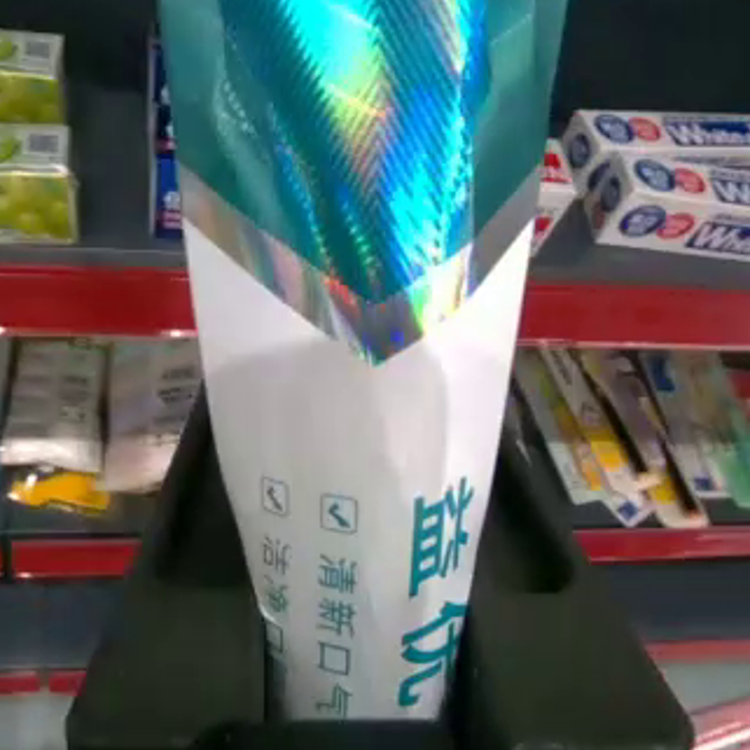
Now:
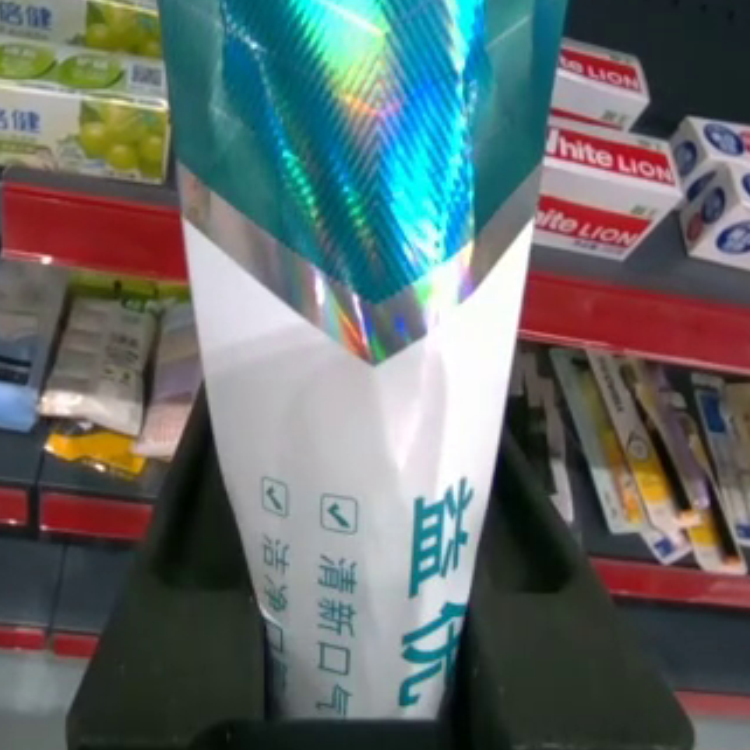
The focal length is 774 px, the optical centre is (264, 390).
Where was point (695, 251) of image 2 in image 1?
[600, 238]
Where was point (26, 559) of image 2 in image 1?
[7, 606]
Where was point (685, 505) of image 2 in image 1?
[642, 467]
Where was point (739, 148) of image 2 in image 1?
[629, 135]
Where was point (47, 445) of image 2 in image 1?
[12, 493]
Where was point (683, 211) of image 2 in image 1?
[585, 201]
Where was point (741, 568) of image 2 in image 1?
[703, 521]
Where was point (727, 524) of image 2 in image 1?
[685, 480]
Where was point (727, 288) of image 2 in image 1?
[637, 269]
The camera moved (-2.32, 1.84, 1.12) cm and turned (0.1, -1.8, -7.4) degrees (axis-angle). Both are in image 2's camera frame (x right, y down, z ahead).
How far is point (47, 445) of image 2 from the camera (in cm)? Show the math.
Same point in image 1: (12, 493)
Lens distortion: small
Without the rotation = (12, 493) rotated by (-0.1, 1.8, 7.4) degrees = (27, 462)
Shift in x = 27 - 47 = -20 px
Pixels from centre = 27 - 264 = -237 px
Depth = (focal length · move right - pixels from centre · move ahead) / shift = (774 · (-2.32) - (-237) · 1.12) / (-20) = (-1795.68 - (-265.44)) / (-20) = -1530.24 / (-20) = 76.5 cm
